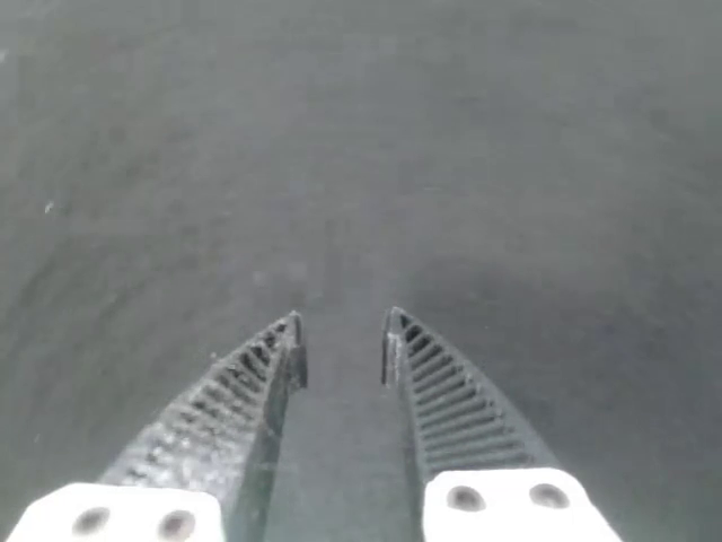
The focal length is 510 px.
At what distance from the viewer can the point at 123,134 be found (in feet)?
0.635

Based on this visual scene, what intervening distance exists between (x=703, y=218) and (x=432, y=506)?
0.465ft

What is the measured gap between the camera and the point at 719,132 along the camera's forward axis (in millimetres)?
168

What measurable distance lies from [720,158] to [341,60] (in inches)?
5.20

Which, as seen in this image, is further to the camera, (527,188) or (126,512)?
(527,188)

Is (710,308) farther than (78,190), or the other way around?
(78,190)

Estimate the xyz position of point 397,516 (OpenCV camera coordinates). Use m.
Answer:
(0.013, 0.077, 0.155)

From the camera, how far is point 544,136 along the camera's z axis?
17.4 cm

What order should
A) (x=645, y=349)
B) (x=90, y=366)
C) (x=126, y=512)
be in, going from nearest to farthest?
(x=126, y=512), (x=645, y=349), (x=90, y=366)

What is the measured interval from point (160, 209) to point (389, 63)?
3.87 inches

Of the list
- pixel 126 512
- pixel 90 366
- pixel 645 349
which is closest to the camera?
pixel 126 512

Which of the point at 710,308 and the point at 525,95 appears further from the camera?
the point at 525,95

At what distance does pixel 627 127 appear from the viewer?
0.172m

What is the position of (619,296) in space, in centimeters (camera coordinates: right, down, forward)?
(8.3, 1.0, 16.1)

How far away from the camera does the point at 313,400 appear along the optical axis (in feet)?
0.542

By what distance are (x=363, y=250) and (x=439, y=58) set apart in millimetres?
75

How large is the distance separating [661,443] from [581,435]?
0.023m

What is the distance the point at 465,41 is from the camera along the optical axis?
0.185 metres

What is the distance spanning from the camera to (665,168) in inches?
6.60

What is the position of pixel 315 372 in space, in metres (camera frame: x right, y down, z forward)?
(-0.013, 0.036, 0.167)

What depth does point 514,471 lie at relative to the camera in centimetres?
8.1

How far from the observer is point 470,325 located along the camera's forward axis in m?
0.164

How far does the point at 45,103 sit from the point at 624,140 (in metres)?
0.214
